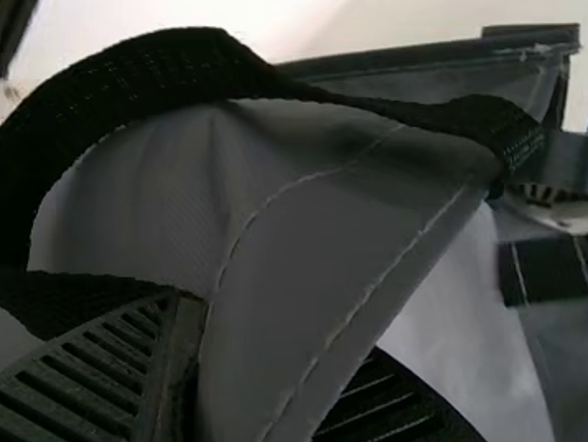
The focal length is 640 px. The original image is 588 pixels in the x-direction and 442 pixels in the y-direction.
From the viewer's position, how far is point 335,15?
0.947 m

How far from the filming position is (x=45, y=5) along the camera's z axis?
1.955ft

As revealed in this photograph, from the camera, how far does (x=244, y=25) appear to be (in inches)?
32.77

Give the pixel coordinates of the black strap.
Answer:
[5,183]

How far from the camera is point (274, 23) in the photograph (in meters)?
0.873

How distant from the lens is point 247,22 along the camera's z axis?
2.726 feet

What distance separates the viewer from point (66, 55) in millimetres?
679
